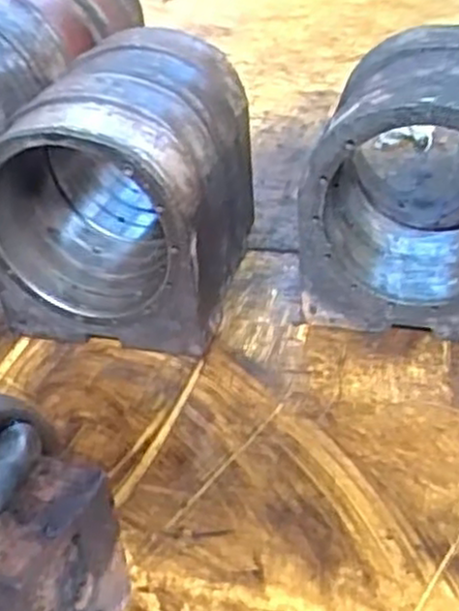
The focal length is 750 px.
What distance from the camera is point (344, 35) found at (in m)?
1.85

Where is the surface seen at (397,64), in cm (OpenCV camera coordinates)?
(18.0, -25.6, 82.7)

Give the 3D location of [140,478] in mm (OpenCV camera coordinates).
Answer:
(-85, 165, 706)

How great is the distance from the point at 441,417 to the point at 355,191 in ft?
1.05

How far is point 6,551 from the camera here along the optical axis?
34.2 cm

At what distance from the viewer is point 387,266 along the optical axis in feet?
2.88

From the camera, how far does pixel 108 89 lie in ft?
2.68

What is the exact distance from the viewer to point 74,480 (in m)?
0.38

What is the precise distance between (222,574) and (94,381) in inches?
11.92

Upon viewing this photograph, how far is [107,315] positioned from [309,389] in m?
0.24

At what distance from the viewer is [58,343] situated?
0.90m

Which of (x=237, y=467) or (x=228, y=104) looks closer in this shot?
(x=237, y=467)

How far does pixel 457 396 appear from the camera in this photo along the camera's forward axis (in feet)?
2.50

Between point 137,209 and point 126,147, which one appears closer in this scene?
point 126,147

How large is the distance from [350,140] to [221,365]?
0.899 ft

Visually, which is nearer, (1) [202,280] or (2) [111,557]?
(2) [111,557]

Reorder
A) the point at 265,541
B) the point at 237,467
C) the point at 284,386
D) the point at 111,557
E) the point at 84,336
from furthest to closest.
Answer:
the point at 84,336 → the point at 284,386 → the point at 237,467 → the point at 265,541 → the point at 111,557

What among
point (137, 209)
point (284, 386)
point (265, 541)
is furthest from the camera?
point (137, 209)

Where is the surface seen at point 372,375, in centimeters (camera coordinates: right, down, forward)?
(15.2, 7.4, 79.7)

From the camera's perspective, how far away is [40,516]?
0.36m

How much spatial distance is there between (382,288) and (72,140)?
36.4cm

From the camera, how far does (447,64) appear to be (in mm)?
787

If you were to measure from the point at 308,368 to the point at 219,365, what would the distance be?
99 mm
